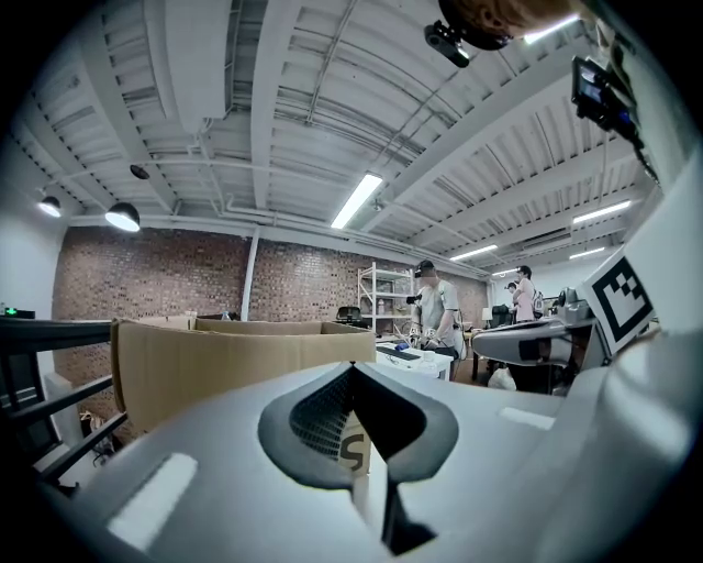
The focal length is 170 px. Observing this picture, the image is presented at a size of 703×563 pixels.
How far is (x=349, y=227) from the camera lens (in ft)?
11.289

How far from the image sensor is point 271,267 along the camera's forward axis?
2839mm

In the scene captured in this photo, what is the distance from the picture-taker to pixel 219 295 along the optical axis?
2369 mm

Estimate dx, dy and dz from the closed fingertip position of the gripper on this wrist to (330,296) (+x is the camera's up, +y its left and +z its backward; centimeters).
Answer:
(-26.1, 42.1, -312.4)

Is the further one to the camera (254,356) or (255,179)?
(255,179)

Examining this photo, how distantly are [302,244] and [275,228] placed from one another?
0.616 metres

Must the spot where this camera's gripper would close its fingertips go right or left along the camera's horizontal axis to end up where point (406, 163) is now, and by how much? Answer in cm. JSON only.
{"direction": "right", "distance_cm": 73.1}

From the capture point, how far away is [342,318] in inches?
84.00

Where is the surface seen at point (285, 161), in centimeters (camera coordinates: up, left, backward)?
(159.4, 88.0, -184.7)

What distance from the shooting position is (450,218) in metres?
2.984

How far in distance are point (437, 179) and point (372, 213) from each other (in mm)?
1163

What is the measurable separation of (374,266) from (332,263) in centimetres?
88.8

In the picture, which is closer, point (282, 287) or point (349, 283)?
point (282, 287)

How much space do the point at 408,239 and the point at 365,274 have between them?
1.727 m

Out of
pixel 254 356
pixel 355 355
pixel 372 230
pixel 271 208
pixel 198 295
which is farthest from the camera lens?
pixel 372 230

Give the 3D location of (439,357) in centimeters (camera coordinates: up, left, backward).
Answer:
(-56.8, -64.9, -106.4)

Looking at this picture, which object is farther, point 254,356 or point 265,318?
point 265,318

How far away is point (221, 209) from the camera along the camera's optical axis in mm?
2393

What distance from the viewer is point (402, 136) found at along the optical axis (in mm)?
1486

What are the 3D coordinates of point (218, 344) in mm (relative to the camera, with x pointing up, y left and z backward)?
(-78, 162, -163)

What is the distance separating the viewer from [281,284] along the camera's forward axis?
287.1 centimetres

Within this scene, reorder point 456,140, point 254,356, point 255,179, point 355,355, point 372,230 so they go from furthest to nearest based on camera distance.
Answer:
point 372,230 > point 255,179 > point 456,140 > point 355,355 > point 254,356

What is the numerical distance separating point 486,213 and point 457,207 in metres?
0.541

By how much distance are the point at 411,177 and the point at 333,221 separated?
122.3 centimetres

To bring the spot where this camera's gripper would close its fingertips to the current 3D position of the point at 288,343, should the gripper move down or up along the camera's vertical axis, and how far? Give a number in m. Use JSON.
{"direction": "down", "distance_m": 0.030}

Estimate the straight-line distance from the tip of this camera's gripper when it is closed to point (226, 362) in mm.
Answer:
176

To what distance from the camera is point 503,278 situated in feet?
14.192
